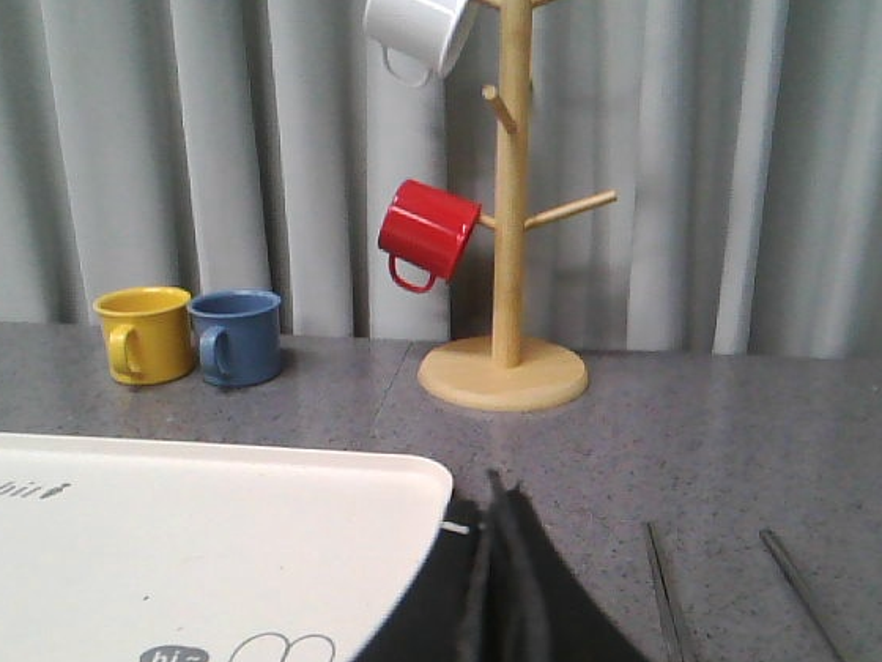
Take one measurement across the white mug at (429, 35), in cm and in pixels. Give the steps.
True span: about 7.4 cm
Edges: (366, 35), (466, 35)
Span in the image = 466 - 366 = 100 px
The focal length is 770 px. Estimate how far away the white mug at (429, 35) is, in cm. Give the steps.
Distance from the camera = focal length * true span / span in the image = 770 * 7.4 / 100 = 57.0 cm
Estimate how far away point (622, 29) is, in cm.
67.6
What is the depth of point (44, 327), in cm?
78.3
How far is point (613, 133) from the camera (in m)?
0.706
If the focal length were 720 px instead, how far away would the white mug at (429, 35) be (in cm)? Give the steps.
Distance from the camera = focal length * true span / span in the image = 720 * 7.4 / 100 = 53.3 cm
